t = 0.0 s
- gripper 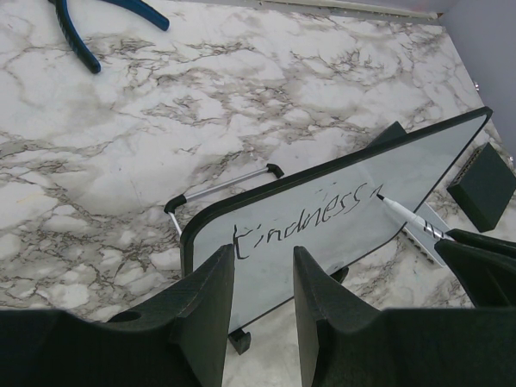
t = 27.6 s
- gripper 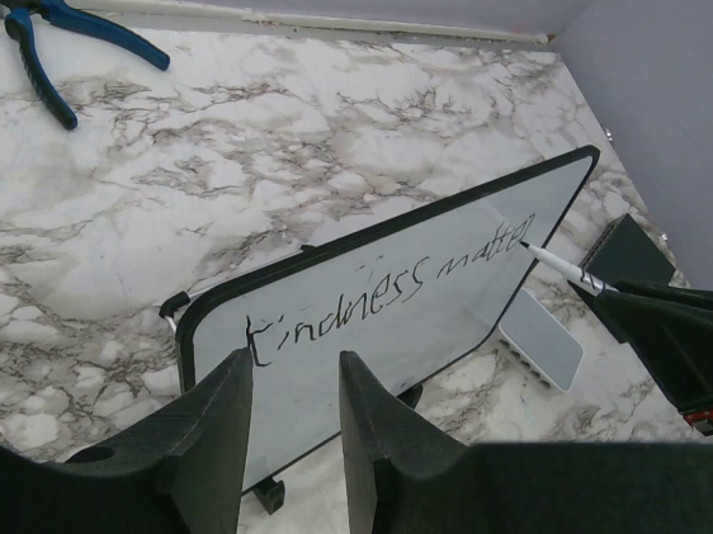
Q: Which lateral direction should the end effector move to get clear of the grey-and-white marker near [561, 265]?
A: left
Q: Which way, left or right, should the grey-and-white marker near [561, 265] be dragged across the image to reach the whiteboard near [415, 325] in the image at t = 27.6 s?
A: left
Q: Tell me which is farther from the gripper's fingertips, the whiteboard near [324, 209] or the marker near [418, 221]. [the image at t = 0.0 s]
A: marker
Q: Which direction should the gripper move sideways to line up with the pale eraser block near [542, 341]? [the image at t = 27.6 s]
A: right
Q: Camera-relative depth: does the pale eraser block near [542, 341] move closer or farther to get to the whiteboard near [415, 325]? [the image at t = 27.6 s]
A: closer
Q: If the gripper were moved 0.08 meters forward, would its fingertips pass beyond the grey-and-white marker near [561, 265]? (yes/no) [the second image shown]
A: No.
